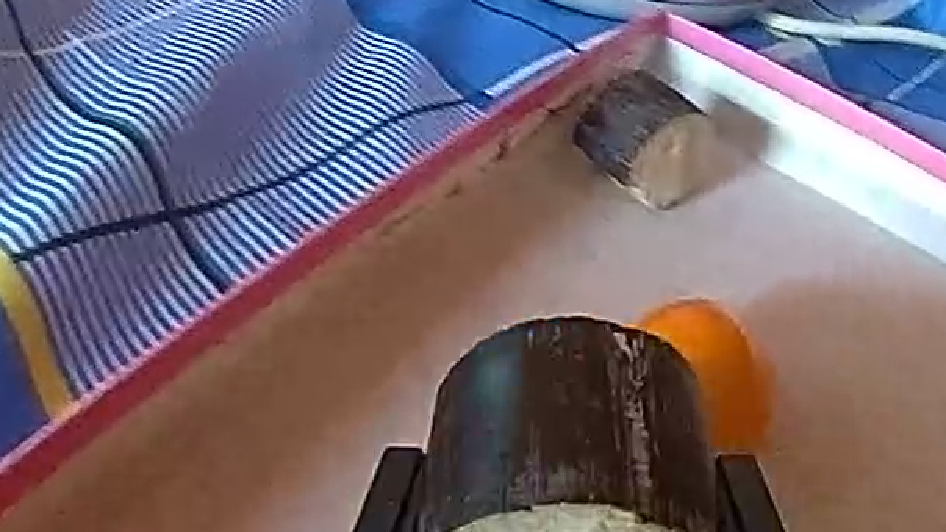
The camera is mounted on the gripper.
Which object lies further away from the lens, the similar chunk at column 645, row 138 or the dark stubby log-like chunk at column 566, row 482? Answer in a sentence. It would be the similar chunk.
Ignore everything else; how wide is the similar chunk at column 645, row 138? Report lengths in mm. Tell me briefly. Roughly 39mm.
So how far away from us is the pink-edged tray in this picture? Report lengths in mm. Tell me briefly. About 279mm from the camera.
